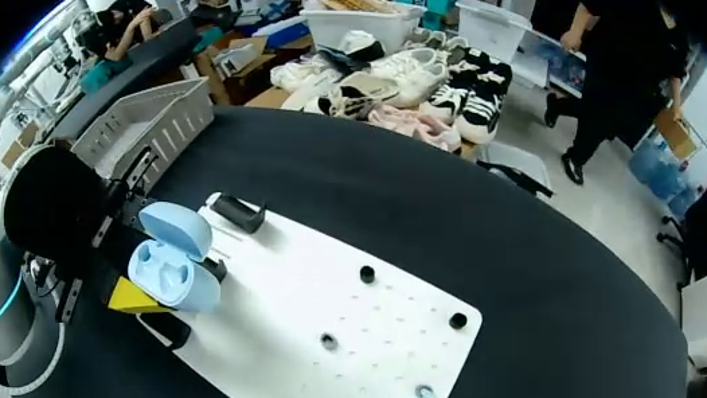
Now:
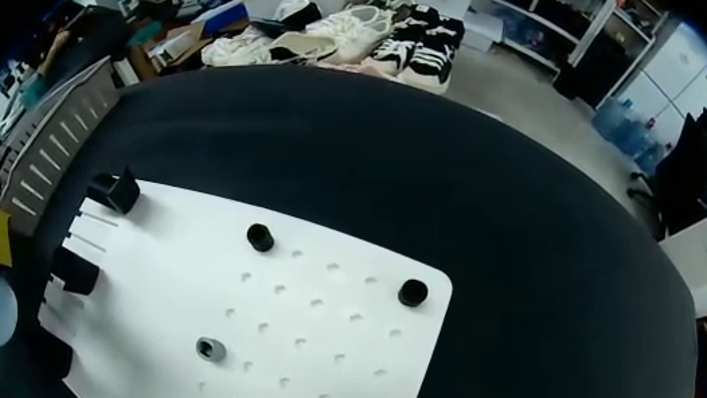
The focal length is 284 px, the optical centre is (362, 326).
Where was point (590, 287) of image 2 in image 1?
[582, 326]
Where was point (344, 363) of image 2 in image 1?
[413, 358]
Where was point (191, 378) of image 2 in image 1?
[308, 358]
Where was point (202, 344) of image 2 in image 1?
[324, 337]
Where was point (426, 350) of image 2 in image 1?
[463, 356]
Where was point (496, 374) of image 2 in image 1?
[505, 378]
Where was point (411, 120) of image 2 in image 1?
[466, 193]
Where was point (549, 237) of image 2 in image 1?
[553, 289]
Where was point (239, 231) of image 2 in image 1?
[353, 268]
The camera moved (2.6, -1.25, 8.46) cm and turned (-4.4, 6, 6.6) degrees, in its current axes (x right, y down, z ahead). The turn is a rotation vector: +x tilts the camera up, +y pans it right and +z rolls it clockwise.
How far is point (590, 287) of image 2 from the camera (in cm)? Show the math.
In image 1: (582, 326)
Lens distortion: too large to triangulate
Depth by eye ≈ 15.6 cm
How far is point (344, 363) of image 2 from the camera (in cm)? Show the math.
In image 1: (413, 358)
Lens distortion: small
Without the rotation = (413, 358) rotated by (4.4, -6, -6.6) degrees = (385, 332)
Shift in x = 385 − 344 = 41 px
Pixels from centre = 385 − 362 = 23 px
Depth = (focal length × move right − pixels from centre × move ahead) ÷ shift = (284 × 2.6 − 23 × 8.46) ÷ 41 = (738.4 − 194.58) ÷ 41 = 543.82 ÷ 41 = 13.3 cm
